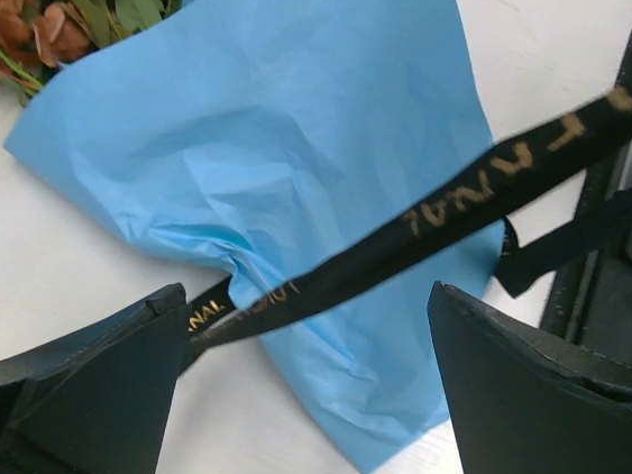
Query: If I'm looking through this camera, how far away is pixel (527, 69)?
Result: Looks like 413 millimetres.
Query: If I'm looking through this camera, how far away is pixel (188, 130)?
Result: Looks like 274 millimetres.
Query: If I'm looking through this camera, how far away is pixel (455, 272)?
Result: Looks like 288 millimetres.
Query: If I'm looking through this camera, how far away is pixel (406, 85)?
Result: Looks like 259 millimetres.
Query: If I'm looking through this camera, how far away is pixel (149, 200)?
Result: Looks like 284 millimetres.
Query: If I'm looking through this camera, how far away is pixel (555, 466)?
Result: Looks like 74 millimetres.
